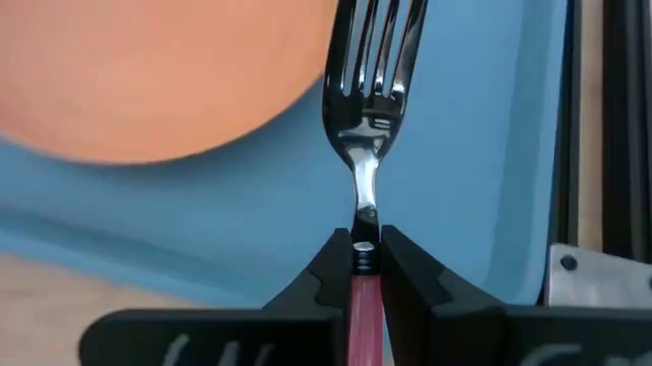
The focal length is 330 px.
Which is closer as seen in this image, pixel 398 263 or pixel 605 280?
pixel 398 263

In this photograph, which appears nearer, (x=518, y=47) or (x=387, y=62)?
(x=387, y=62)

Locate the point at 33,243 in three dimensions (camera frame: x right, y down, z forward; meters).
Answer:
(-0.142, 0.029, 0.158)

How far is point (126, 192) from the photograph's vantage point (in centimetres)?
18.8

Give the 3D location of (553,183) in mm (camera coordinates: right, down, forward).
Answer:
(143, 0, 205)

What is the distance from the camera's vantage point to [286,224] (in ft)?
0.639

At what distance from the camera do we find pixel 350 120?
0.341 feet

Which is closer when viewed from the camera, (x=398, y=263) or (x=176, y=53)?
(x=398, y=263)

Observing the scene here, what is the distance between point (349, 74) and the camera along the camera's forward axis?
4.06 inches

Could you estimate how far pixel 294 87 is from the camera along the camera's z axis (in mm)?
185

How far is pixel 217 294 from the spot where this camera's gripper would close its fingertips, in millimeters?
92

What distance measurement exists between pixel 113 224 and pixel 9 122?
0.222 ft

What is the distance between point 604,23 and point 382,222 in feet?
0.771

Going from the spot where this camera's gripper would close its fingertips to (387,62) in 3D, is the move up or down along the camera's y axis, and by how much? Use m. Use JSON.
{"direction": "up", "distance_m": 0.057}

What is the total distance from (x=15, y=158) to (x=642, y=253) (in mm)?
374

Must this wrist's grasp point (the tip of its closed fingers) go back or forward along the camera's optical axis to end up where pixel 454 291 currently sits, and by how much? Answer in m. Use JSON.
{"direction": "back", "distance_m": 0.046}

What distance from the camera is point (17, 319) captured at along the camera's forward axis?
0.169 meters

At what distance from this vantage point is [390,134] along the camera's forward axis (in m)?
0.105

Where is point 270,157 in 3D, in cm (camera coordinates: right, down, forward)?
(-3.4, -1.7, 20.4)

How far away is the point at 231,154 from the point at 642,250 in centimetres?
25.9

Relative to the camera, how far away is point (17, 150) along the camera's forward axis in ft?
0.610

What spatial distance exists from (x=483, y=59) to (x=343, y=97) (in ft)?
0.595

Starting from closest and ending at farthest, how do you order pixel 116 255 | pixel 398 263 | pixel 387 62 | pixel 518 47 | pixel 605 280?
pixel 398 263, pixel 387 62, pixel 116 255, pixel 605 280, pixel 518 47

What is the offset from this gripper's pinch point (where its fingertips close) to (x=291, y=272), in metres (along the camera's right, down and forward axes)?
(-0.030, 0.032, 0.078)

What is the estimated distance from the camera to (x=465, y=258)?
20.0 cm

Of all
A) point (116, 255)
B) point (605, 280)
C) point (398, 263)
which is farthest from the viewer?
point (605, 280)

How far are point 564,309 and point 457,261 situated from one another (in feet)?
0.575
